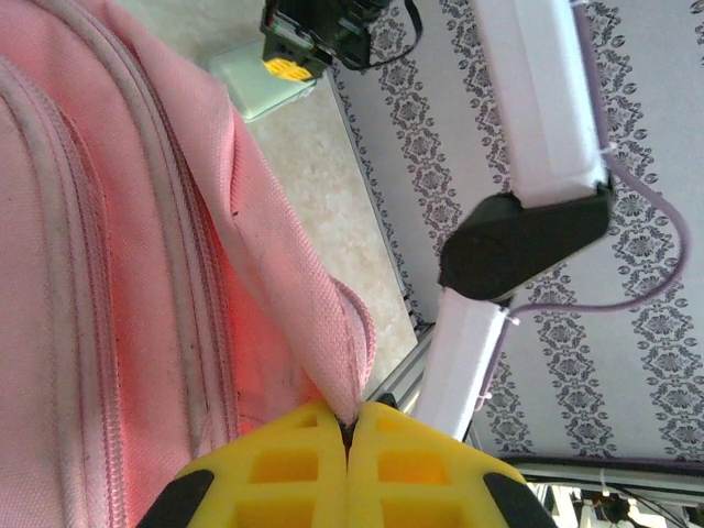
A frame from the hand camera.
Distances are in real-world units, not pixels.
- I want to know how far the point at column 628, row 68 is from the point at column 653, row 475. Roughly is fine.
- Around 60 centimetres.
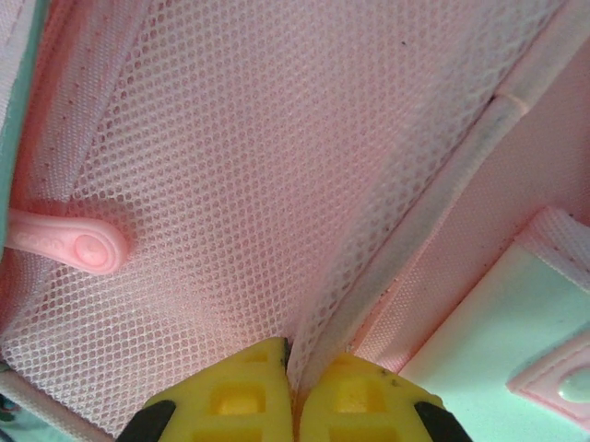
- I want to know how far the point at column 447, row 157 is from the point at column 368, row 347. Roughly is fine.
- Around 6 centimetres.
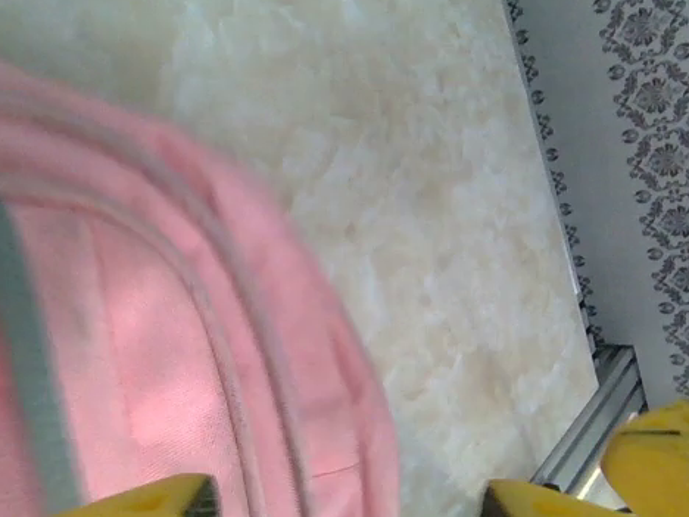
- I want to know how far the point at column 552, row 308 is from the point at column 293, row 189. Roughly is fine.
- Around 30 centimetres.
